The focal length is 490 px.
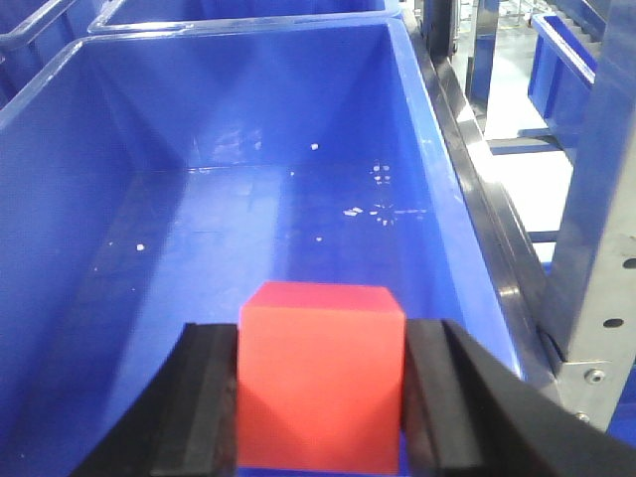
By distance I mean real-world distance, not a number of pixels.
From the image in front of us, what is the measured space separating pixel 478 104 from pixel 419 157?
27.14 inches

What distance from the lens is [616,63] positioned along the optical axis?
0.866 feet

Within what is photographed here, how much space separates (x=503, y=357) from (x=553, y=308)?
18.0 centimetres

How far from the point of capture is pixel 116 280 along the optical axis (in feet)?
1.579

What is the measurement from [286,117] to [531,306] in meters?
0.325

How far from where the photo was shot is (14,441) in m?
0.370

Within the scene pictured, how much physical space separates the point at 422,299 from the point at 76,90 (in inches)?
15.34

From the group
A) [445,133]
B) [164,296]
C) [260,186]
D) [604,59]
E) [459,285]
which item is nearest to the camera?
[459,285]

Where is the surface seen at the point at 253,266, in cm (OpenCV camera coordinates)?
(-6.4, 4.5, 48.4)

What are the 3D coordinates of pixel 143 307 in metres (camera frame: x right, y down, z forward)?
(-0.161, 0.079, 0.455)

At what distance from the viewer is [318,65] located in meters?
0.529

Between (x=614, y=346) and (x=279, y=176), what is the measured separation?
0.379m

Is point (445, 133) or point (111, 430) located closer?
point (111, 430)

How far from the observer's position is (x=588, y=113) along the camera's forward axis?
0.966ft

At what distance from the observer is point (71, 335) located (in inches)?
17.19

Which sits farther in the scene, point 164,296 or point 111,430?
point 164,296

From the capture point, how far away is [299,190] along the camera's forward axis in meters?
0.569

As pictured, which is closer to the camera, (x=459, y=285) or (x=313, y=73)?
(x=459, y=285)

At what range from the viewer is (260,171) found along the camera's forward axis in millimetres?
600

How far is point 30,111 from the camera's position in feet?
1.385

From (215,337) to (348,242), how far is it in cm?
39.9

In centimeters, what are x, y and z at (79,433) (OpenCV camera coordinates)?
(-17.8, 15.9, 37.2)

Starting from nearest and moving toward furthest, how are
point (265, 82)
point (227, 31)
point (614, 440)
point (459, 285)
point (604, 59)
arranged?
point (614, 440) → point (459, 285) → point (604, 59) → point (227, 31) → point (265, 82)
